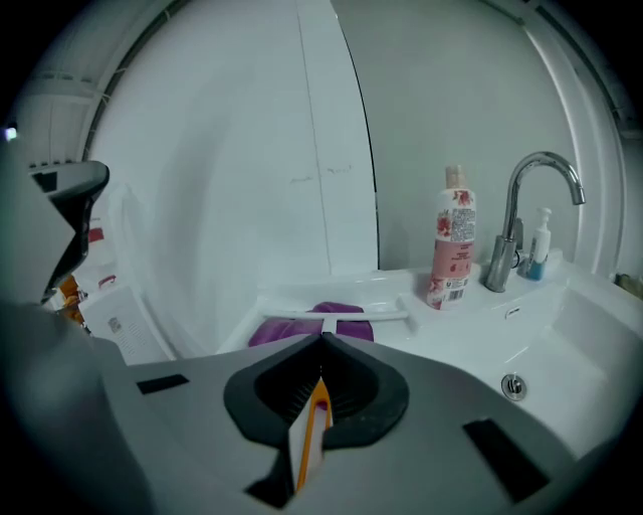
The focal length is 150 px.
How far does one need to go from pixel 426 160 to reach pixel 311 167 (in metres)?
0.336

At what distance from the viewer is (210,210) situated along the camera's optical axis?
297mm

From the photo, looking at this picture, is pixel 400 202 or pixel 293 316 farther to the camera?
pixel 400 202

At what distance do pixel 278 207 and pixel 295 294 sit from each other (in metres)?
0.169

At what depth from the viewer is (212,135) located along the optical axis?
0.247 metres

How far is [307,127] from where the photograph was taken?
22.5cm

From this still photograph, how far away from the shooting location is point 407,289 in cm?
25.9

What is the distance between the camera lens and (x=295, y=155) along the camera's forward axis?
244 millimetres

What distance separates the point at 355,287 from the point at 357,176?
0.197m

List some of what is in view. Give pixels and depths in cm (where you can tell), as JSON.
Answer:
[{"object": "white T-shaped squeegee", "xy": [337, 318], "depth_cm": 21.6}, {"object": "purple cloth", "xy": [281, 329]}, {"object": "chrome faucet", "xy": [499, 264]}, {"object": "pink soap bottle", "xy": [453, 241], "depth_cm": 16.6}]

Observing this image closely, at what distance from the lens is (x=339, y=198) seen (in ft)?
0.848

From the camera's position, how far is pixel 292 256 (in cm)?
29.7

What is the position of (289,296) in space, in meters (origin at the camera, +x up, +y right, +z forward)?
(-0.076, -0.064, 0.286)

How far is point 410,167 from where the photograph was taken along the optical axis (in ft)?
1.133

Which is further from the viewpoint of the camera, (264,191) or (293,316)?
(264,191)

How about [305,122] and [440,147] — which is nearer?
[305,122]

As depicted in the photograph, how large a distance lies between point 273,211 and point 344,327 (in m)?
0.238

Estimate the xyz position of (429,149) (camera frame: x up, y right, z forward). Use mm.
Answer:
(301, 298, 320)
